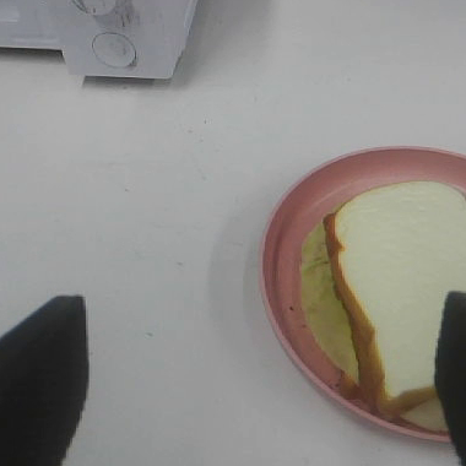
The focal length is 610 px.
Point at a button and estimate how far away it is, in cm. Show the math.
Position in the image: (113, 49)
Edges: (93, 50), (135, 50)
Apparent span = 135 − 93 = 42 px
Actual span ≈ 3.5 cm
Distance = focal length × actual span ÷ apparent span = 610 × 3.5 ÷ 42 = 50.8 cm
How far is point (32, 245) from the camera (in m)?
0.44
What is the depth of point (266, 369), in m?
0.37
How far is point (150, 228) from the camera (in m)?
0.44
